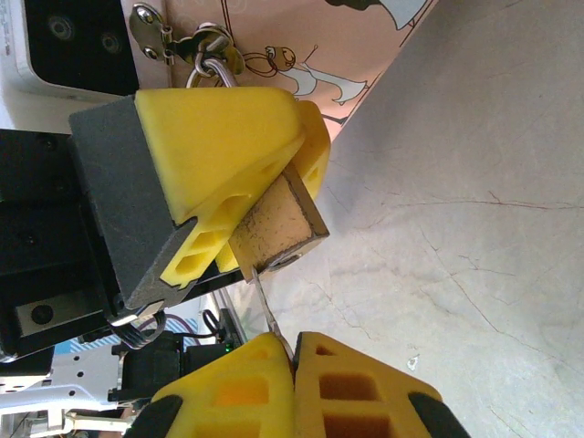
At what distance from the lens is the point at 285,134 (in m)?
0.085

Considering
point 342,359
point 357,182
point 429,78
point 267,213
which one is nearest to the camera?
point 342,359

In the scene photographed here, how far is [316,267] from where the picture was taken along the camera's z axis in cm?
29.1

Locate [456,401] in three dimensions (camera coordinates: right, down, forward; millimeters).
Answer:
(75, 81, 158)

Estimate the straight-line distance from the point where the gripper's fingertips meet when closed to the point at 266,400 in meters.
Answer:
0.026

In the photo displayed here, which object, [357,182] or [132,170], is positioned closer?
[132,170]

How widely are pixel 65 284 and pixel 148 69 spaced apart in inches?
3.22

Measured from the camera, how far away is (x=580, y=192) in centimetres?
11.8

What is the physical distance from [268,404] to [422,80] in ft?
0.597

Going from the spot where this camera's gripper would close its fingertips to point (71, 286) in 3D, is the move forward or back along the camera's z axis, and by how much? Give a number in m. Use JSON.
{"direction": "forward", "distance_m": 0.020}

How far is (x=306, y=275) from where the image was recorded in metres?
0.306

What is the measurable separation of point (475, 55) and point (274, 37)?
3.99 inches

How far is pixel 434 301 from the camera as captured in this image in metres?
0.173

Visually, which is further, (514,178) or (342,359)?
(514,178)

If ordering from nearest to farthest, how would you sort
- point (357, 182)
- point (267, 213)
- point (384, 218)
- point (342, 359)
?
1. point (342, 359)
2. point (267, 213)
3. point (384, 218)
4. point (357, 182)

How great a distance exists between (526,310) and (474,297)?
0.073ft

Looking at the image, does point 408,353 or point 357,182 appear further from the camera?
point 357,182

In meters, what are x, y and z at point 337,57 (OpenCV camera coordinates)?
(0.015, -0.050, 0.110)

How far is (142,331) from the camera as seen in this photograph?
0.164 metres

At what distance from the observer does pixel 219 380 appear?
0.070 meters

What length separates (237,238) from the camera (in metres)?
0.103

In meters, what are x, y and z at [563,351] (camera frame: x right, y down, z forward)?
(0.093, 0.044, 0.120)

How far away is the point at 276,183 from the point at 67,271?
0.074 meters

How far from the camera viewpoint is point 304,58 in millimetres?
114

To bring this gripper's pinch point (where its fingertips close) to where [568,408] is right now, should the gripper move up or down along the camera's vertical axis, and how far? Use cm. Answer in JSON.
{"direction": "down", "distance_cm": 2.7}

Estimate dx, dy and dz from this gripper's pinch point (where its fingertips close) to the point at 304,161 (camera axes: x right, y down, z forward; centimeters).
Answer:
(0.3, -5.1, 0.5)

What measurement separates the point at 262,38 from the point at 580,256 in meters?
0.125
